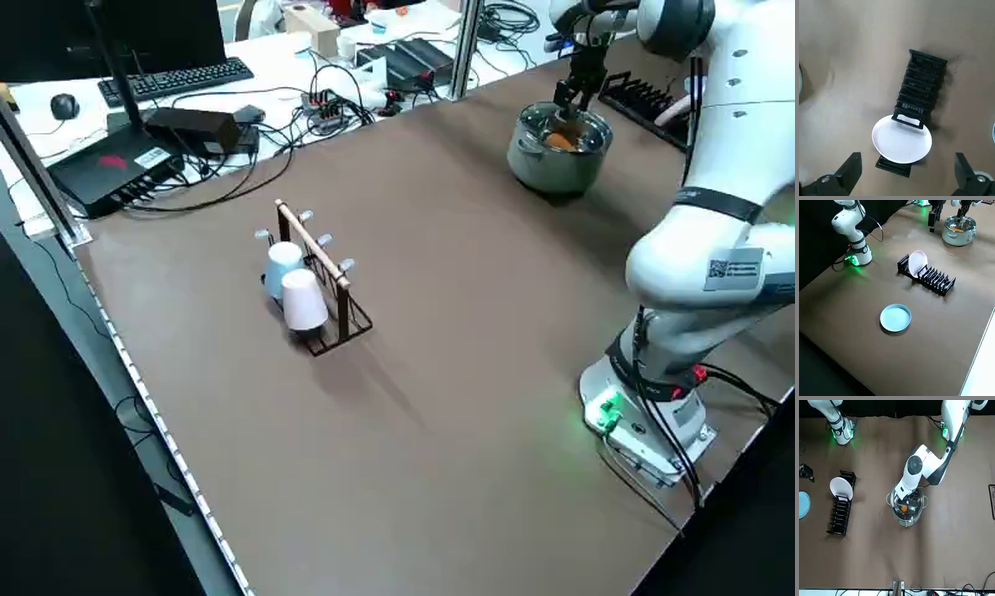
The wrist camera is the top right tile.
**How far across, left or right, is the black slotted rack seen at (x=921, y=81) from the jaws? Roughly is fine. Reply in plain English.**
2 cm to the right.

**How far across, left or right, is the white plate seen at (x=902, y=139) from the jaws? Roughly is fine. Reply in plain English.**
4 cm to the left.

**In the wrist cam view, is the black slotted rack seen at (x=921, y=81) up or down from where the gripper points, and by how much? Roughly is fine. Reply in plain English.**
Estimate: 7 cm up.

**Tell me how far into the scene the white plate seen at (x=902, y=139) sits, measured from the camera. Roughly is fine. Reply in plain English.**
It's roughly 50 cm from the lens.

